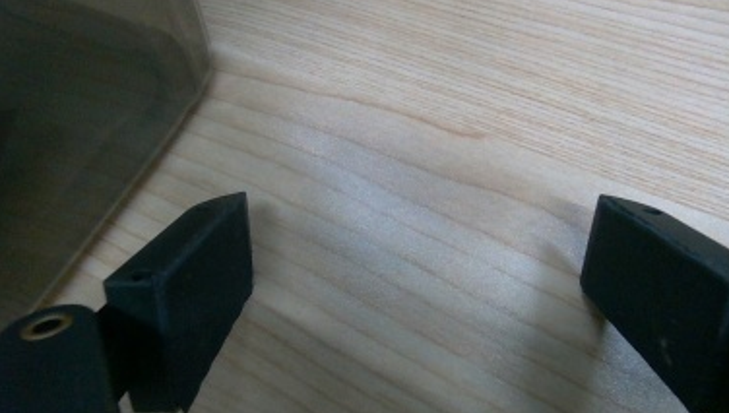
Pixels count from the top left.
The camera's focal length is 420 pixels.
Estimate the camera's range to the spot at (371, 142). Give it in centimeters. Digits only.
12.0
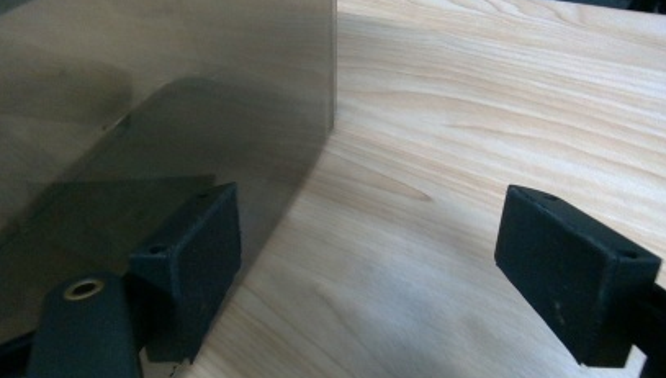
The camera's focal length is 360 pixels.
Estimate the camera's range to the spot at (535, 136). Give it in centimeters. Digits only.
17.1
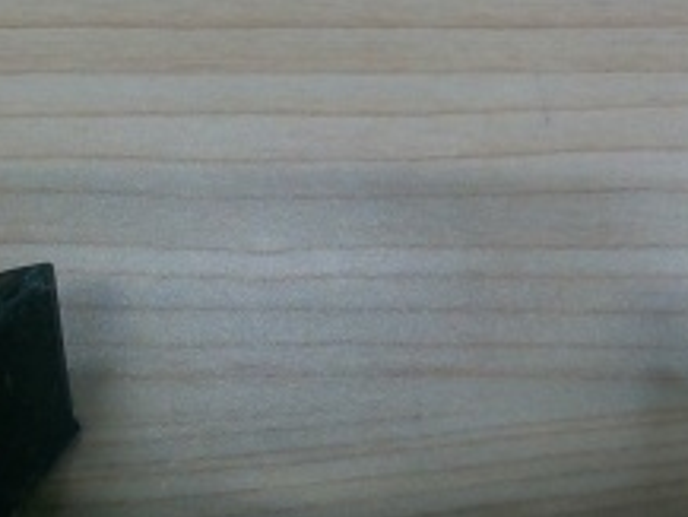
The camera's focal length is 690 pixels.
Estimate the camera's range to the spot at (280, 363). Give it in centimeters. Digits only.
10.0
